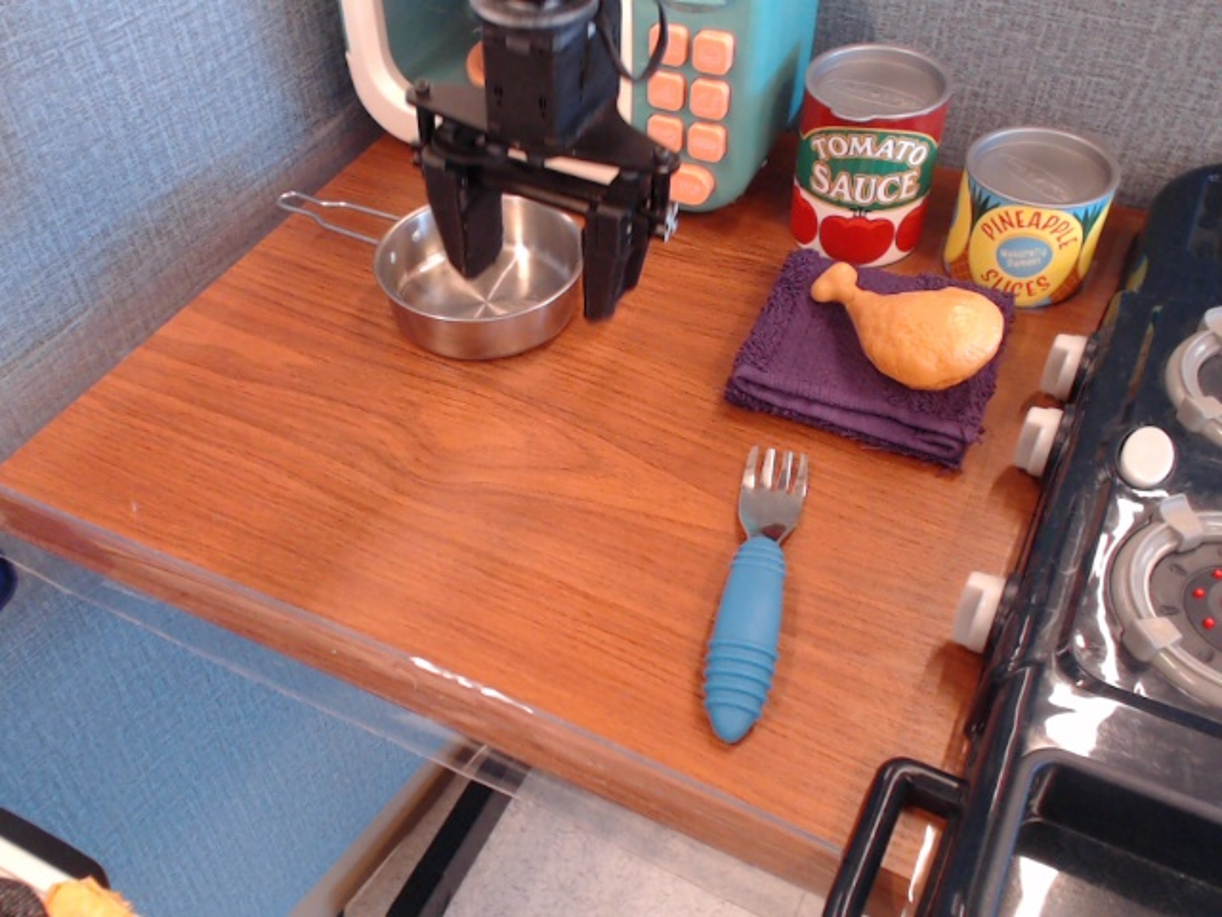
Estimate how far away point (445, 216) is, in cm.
42.2
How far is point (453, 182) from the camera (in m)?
0.409
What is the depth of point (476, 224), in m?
0.433
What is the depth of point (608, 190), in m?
0.397
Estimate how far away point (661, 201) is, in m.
0.388
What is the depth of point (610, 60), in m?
0.393
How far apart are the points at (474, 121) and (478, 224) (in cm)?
4.9
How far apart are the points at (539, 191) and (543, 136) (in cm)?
2.7
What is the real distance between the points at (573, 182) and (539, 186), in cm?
1.3
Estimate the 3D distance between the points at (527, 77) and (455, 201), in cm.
6.1
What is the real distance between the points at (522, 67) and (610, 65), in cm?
3.9
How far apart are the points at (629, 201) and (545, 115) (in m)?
0.039
